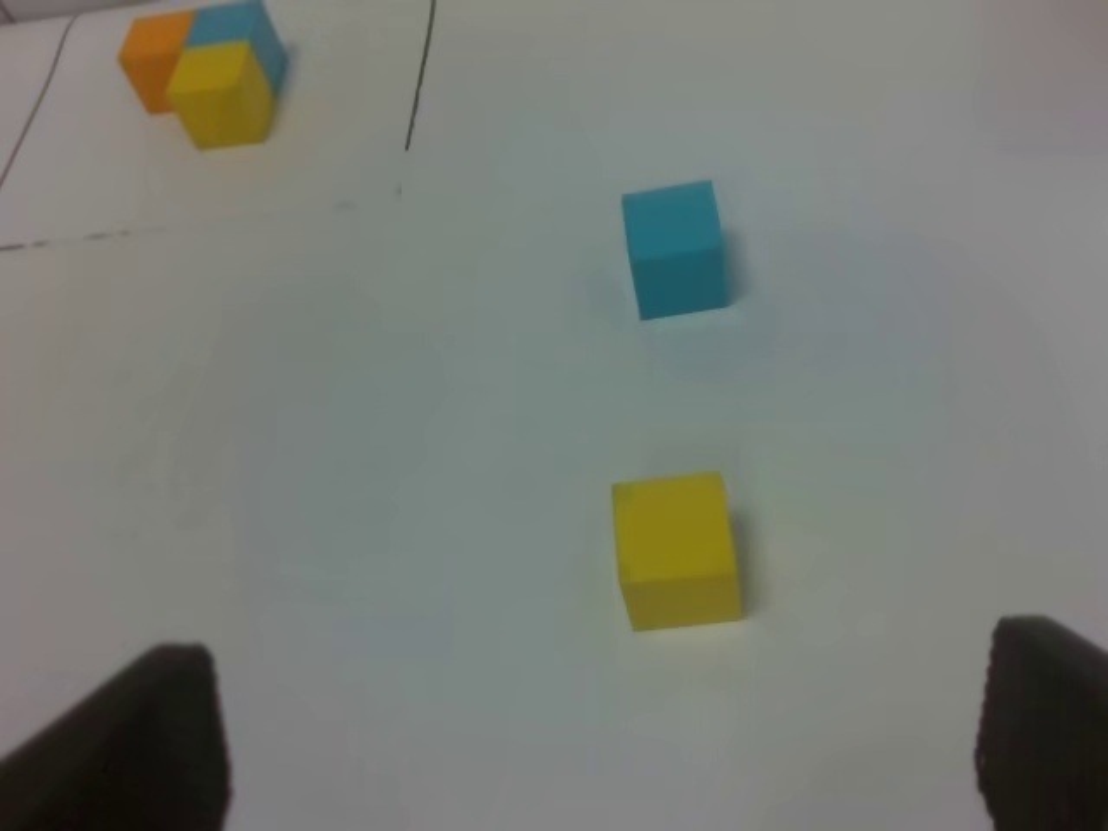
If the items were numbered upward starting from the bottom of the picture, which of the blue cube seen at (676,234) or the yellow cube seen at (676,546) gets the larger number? the blue cube
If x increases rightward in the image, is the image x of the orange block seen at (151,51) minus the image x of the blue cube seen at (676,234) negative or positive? negative
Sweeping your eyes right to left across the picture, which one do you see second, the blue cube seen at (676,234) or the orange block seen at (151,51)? the orange block
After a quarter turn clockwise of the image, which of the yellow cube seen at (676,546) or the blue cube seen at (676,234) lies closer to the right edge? the blue cube
